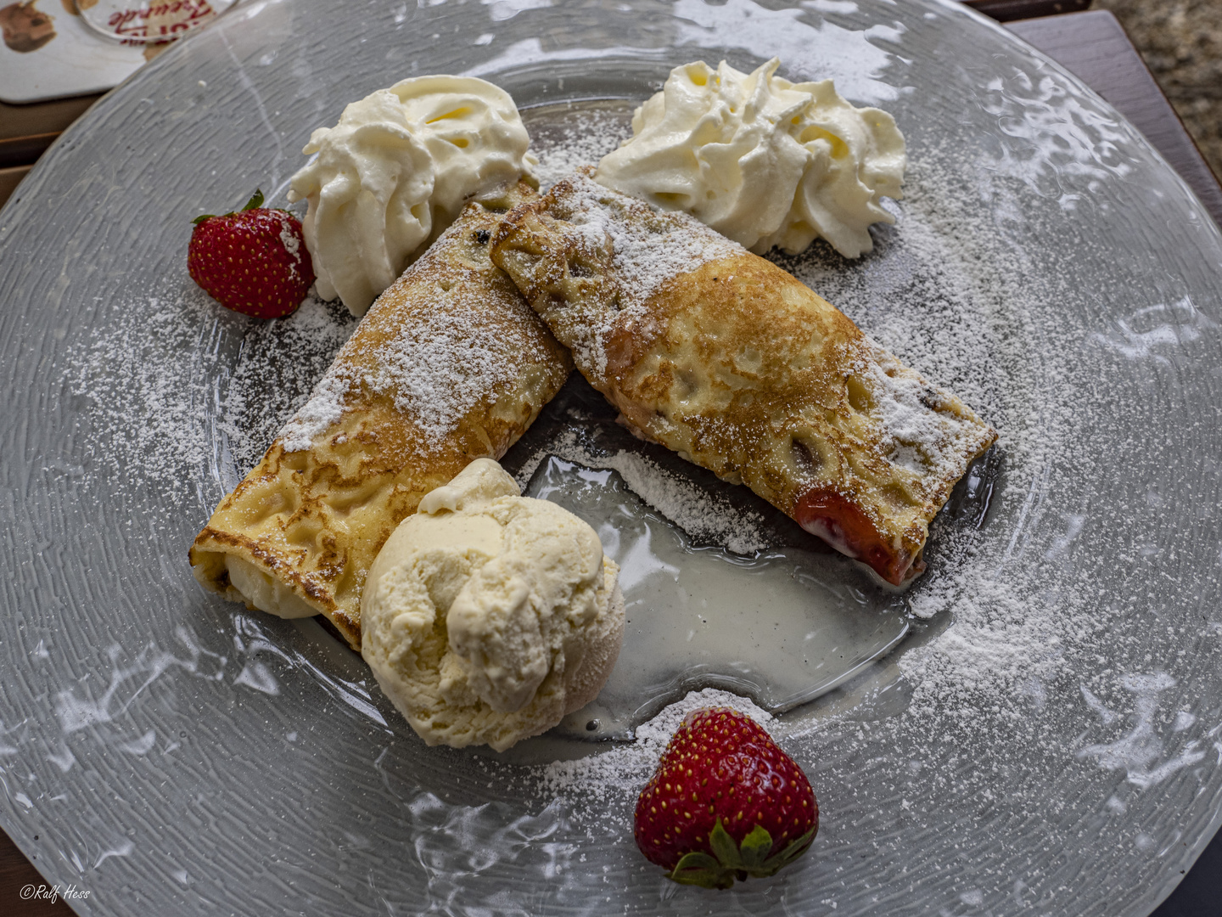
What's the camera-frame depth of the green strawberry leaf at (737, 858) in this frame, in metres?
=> approximately 0.238 m
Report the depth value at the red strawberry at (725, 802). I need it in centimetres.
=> approximately 23.9 cm
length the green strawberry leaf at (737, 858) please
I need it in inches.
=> approximately 1.2 in
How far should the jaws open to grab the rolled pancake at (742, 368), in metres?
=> approximately 0.050 m
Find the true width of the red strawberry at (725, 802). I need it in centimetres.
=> approximately 3.7 cm
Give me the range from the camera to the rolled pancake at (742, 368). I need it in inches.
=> approximately 11.0 in
